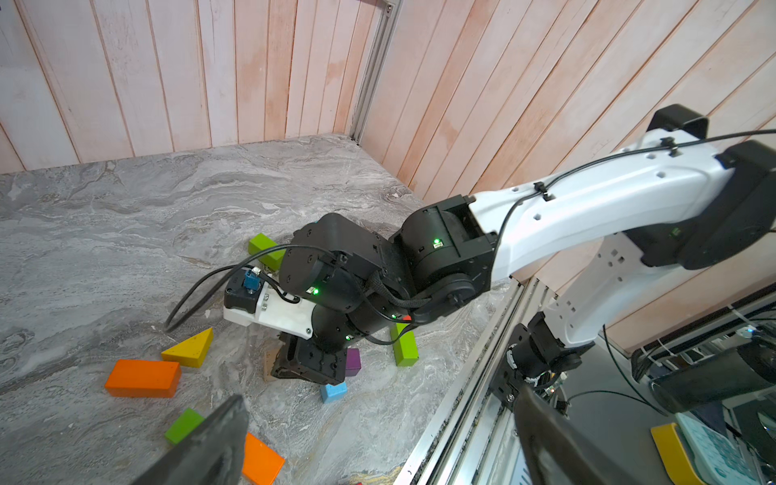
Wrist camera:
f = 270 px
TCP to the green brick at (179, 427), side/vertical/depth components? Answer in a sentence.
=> In gripper coordinates, the offset from the fingertips to the green brick at (179, 427) is 21.1cm left, 19.6cm down and 11.2cm forward.
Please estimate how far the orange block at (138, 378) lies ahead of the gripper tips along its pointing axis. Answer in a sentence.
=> In the gripper's forward direction, the gap from the tips to the orange block at (138, 378) measures 14.2cm.
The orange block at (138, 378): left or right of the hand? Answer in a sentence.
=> In this image, the orange block at (138, 378) sits on the gripper's left.
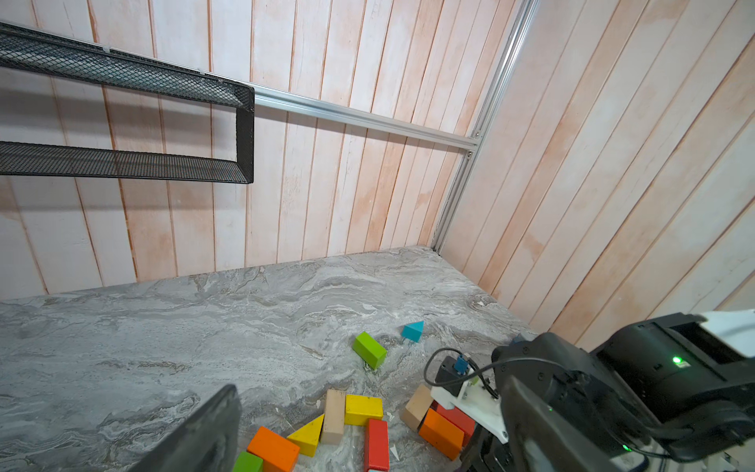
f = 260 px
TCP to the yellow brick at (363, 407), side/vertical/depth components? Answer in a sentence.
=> In gripper coordinates, the offset from the fingertips to the yellow brick at (363, 407) is 1.1cm left, 29.5cm down and 18.5cm forward.
